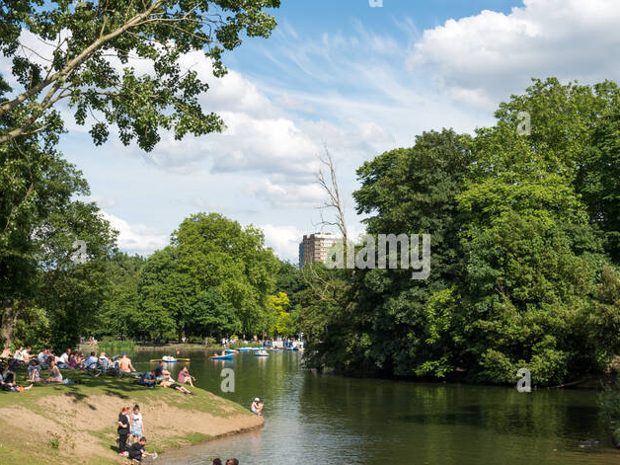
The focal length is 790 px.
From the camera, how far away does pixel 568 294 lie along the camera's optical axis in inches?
2699

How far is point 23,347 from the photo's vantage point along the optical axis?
69253mm

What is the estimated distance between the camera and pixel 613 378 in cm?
6644

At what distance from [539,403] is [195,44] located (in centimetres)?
3715

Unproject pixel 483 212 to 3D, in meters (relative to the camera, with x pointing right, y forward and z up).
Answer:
(16.87, 76.01, 1.87)

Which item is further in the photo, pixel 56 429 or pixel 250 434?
pixel 250 434

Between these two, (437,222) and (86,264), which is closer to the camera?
(86,264)

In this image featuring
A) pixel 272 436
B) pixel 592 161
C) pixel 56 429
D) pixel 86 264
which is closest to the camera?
pixel 56 429

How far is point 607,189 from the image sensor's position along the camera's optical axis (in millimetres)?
73456

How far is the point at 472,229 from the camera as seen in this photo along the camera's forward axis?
74.4 meters

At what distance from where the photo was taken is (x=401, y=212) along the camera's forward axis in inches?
3078

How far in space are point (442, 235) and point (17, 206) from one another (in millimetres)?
47123

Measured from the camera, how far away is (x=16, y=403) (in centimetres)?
3544

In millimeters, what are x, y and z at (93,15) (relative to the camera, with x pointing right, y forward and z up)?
(-9474, 36976, 9512)

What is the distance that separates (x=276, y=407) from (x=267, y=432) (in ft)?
43.2

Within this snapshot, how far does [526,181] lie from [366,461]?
1819 inches

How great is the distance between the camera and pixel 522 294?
2739 inches

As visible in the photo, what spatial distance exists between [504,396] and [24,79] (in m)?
43.8

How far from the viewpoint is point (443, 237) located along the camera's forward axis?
78928mm

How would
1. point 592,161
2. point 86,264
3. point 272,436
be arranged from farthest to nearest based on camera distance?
point 592,161 > point 86,264 > point 272,436

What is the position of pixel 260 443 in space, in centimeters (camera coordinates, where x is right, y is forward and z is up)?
(-265, 4223, -1140)

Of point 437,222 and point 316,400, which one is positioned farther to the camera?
point 437,222

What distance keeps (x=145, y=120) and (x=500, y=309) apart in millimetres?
42725
